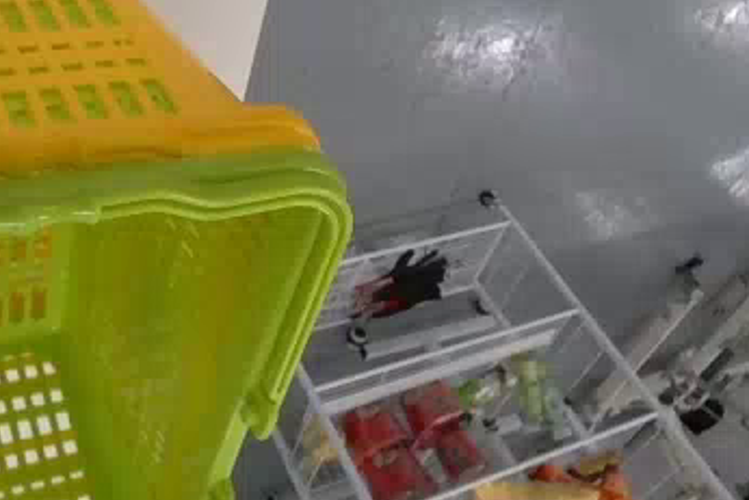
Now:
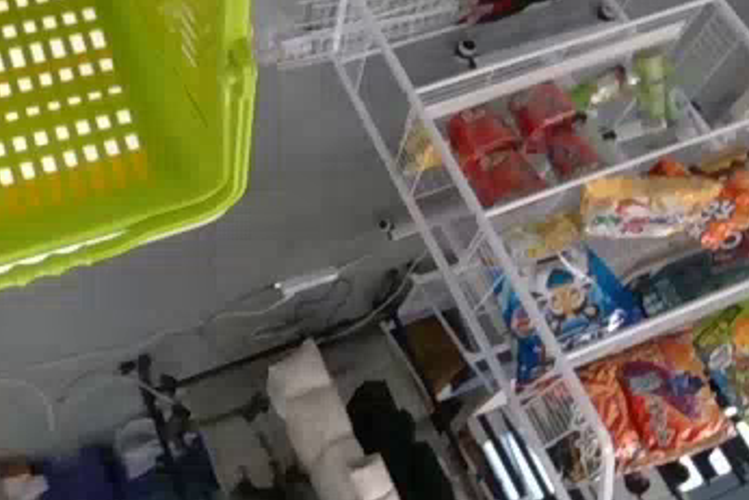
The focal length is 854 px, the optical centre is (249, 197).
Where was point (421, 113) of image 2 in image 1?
[318, 409]
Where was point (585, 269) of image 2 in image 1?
out of view
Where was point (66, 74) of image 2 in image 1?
[30, 456]
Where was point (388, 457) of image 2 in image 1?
out of view
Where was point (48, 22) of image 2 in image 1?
[17, 403]
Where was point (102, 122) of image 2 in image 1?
out of view
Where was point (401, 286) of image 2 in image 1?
out of view
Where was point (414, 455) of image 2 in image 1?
out of view
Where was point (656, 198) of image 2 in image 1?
out of view
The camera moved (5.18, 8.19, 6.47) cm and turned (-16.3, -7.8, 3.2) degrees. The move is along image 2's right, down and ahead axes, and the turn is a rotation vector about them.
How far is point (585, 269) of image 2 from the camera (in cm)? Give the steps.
In image 1: out of view, so can't triangulate
Estimated depth ≈ 158.5 cm
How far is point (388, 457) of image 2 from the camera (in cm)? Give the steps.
In image 1: out of view, so can't triangulate
Estimated depth ≈ 335.6 cm
